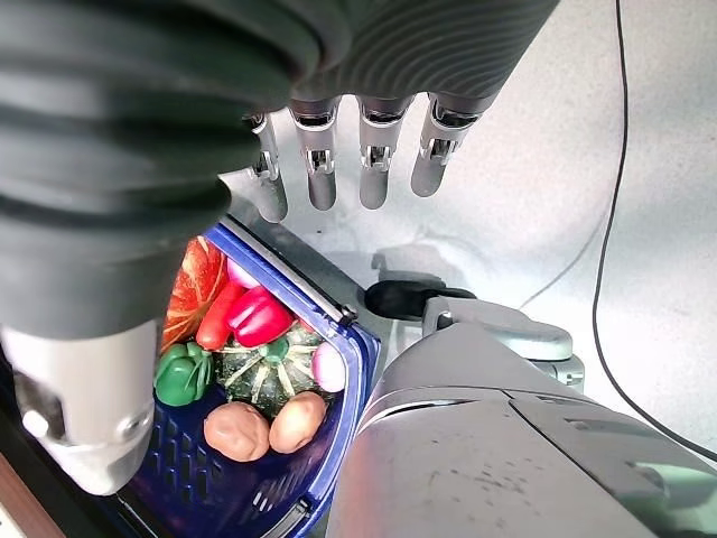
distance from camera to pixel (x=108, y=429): 57 millimeters
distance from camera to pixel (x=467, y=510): 88 millimeters
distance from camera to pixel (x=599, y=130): 550 millimeters
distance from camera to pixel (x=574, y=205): 566 millimeters
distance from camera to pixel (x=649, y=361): 574 millimeters
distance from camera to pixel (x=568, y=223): 570 millimeters
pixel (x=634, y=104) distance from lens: 535 millimeters
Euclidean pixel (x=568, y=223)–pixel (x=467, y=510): 608 millimeters
